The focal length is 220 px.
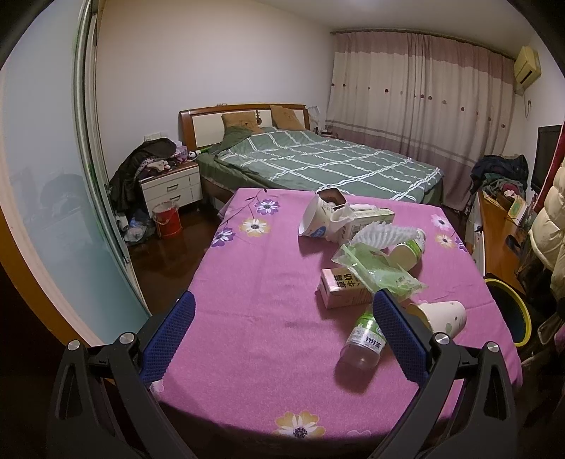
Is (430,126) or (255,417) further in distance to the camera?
(430,126)

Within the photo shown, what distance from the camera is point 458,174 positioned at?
6.877ft

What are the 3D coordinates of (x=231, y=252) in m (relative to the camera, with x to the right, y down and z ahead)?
(-0.093, 0.038, 0.412)

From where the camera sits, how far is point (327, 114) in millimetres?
3302

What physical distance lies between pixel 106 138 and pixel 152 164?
2.195 ft

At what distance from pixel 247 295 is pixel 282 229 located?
0.20m

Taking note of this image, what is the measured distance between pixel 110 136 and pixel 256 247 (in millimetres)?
2128

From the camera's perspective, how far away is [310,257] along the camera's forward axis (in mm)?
404

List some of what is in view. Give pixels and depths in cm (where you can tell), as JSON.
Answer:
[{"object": "pink flowered cloth", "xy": [254, 299], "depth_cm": 31.8}, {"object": "sliding glass door", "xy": [53, 194]}, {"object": "nightstand", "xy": [169, 185], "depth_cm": 174.3}, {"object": "green checked cover", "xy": [317, 162], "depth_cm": 162.8}, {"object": "paper cup", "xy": [441, 316], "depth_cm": 20.8}, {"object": "red bucket", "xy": [166, 219], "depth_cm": 165.7}]

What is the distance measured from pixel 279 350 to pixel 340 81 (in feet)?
12.69

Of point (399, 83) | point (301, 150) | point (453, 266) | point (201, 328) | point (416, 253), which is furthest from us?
point (399, 83)

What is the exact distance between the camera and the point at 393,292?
0.24 metres

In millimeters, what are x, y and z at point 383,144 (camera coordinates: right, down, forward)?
(1563, -1336, 2818)

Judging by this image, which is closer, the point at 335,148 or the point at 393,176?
the point at 393,176

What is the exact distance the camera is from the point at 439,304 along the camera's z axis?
0.751ft

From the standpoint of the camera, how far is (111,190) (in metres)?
1.50

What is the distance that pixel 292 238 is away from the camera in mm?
455

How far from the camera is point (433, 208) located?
0.56 meters
